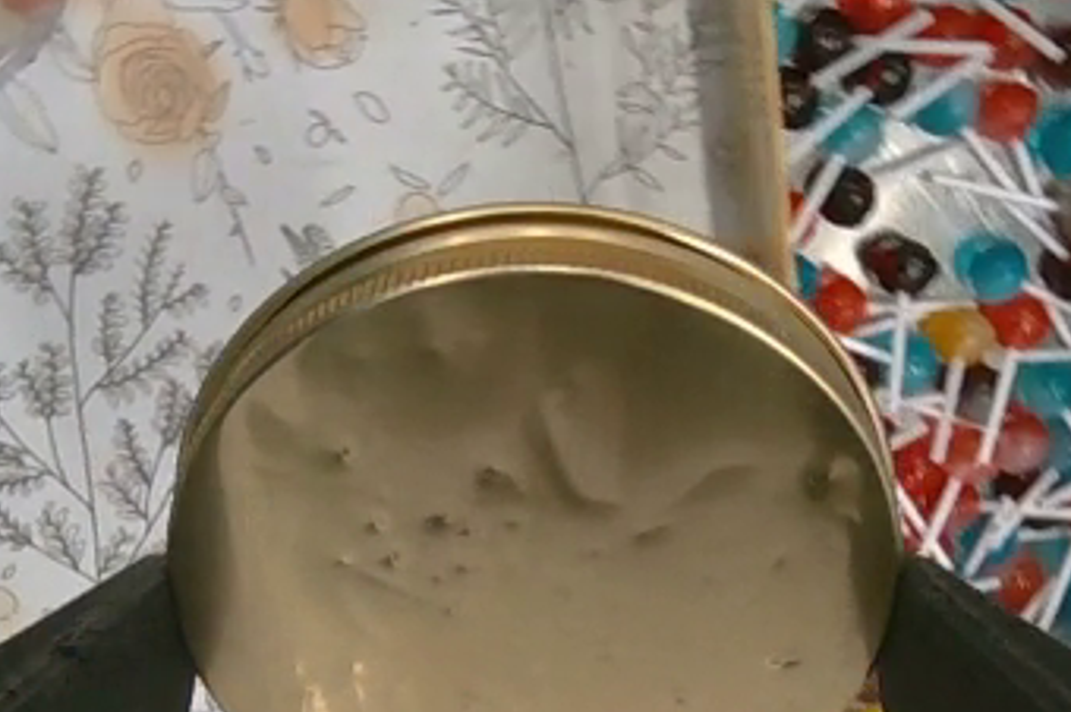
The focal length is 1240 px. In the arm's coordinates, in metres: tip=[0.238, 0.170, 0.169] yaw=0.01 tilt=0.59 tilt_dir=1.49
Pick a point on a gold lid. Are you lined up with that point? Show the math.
Gold lid: at (533, 552)
Going straight down, the gripper lands at: (540, 585)
Error right in the image: about -0.001 m
Error up in the image: about 0.009 m
Image right, in the arm's axes = (cos(yaw), sin(yaw)) = (cos(0.01), sin(0.01)) = (1.000, 0.010)
Image up, in the arm's axes = (-sin(yaw), cos(yaw)) = (-0.010, 1.000)
Move = error right * image right + error up * image up = -0.001 * (1.000, 0.010) + 0.009 * (-0.010, 1.000) = (-0.001, 0.009) m
Target = tip + move = (0.238, 0.170) + (-0.001, 0.009) = (0.237, 0.179) m
Distance to move = sqrt((-0.001)^2 + 0.009^2) = 0.009 m
Lined up (within 0.02 m)? 0.009 < 0.02, so yes
